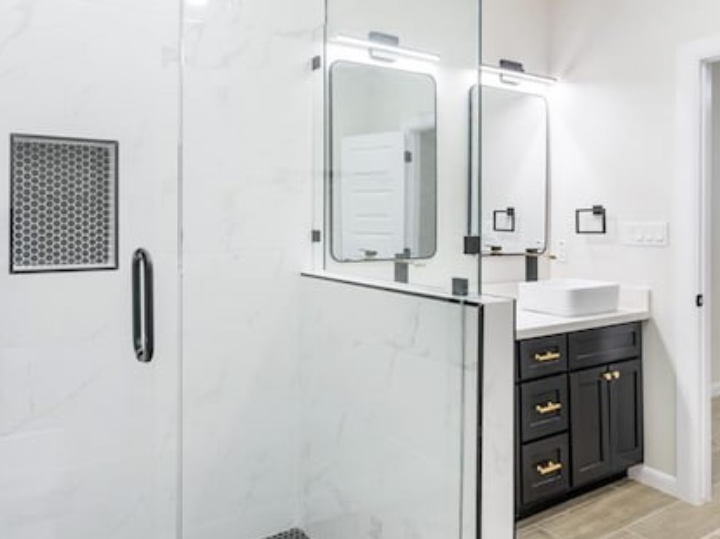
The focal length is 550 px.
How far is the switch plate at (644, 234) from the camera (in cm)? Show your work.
Edges: (621, 234), (668, 234)
Actual size: about 22.7 cm
Apparent size = 668 - 621 = 47 px
Distance from the camera = focal length * actual size / apparent size = 550 * 22.7 / 47 = 265.6 cm
